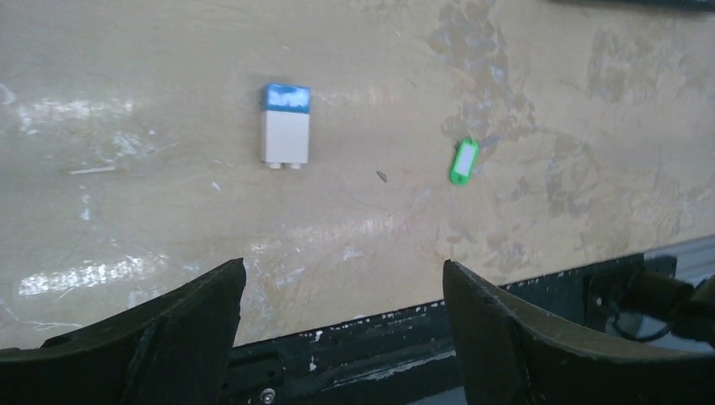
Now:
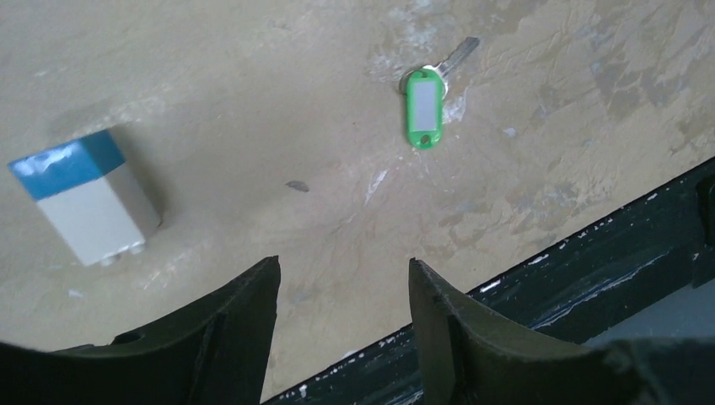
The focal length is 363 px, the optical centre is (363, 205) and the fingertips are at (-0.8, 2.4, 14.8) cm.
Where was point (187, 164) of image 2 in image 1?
[331, 133]
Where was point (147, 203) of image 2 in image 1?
[309, 145]
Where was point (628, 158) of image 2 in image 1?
[553, 243]
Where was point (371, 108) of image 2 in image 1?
[437, 148]
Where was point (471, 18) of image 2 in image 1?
[499, 124]
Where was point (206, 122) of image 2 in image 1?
[353, 114]
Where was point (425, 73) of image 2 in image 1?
[471, 141]
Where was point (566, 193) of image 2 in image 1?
[518, 251]
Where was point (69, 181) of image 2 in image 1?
[289, 107]
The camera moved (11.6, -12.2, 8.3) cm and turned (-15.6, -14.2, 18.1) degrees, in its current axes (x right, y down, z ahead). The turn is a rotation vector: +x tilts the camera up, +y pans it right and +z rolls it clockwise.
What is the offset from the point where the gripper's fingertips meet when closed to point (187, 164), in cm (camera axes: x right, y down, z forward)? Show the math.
In image 1: (331, 133)
Lens distortion: small
Corrected for the turn = (331, 133) rotated by (15.6, 14.2, -18.1) degrees = (382, 23)
Parallax in x = 382 - 187 = 195 px
Pixels from centre = 382 - 363 = 19 px
Depth = (focal length * move right - pixels from centre * move ahead) / parallax = (363 * 11.6 - 19 * 8.3) / 195 = (4210.8 - 157.7) / 195 = 4053.1 / 195 = 20.8 cm
Right of the camera = (x - centre x) * depth / focal length = (187 - 363) * 20.8 / 363 = -10.1 cm
Down from the camera = (y - centre y) * depth / focal length = (164 - 205) * 20.8 / 363 = -2.3 cm
From the fingertips = (right, down, depth) - fingertips = (-10.1, -2.3, 20.8) - (-0.8, 2.4, 14.8) = (-9.3, -4.7, 6.0) cm
Between the fingers? no
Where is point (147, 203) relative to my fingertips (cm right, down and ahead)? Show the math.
In image 1: (309, 145)
Lens distortion: small
Corrected for the turn = (309, 145) rotated by (15.6, 14.2, -18.1) degrees = (364, 46)
Parallax in x = 364 - 147 = 217 px
Pixels from centre = 364 - 363 = 1 px
Depth = (focal length * move right - pixels from centre * move ahead) / parallax = (363 * 11.6 - 1 * 8.3) / 217 = (4210.8 - 8.3) / 217 = 4202.5 / 217 = 19.4 cm
Right of the camera = (x - centre x) * depth / focal length = (147 - 363) * 19.4 / 363 = -11.5 cm
Down from the camera = (y - centre y) * depth / focal length = (203 - 205) * 19.4 / 363 = -0.1 cm
From the fingertips = (right, down, depth) - fingertips = (-11.5, -0.1, 19.4) - (-0.8, 2.4, 14.8) = (-10.7, -2.5, 4.6) cm
Between the fingers? no
